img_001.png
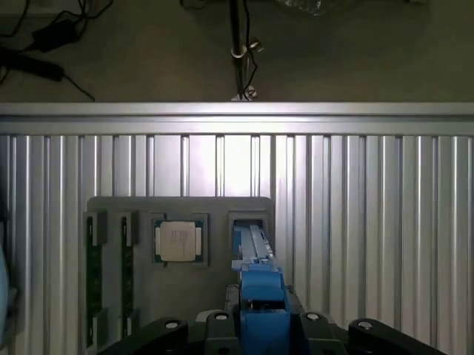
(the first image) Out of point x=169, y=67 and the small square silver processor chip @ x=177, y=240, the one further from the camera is point x=169, y=67.
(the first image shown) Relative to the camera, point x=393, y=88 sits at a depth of 1122 mm.
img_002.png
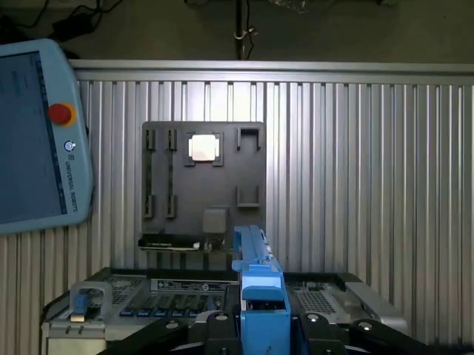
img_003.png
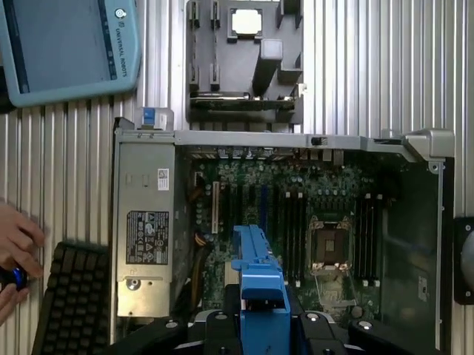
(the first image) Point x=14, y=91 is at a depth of 1183 mm.
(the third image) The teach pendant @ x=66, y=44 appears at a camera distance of 478 mm.
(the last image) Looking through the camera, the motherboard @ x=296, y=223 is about 495 mm away.
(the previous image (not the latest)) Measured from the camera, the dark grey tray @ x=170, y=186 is 483 mm away.
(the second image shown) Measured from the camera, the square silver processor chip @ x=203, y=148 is 475 mm away.
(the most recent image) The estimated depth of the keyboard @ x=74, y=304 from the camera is 475 mm.
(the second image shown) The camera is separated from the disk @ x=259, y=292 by 107 mm.
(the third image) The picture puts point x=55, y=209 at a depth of 506 mm.
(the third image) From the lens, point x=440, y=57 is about 526 mm away.
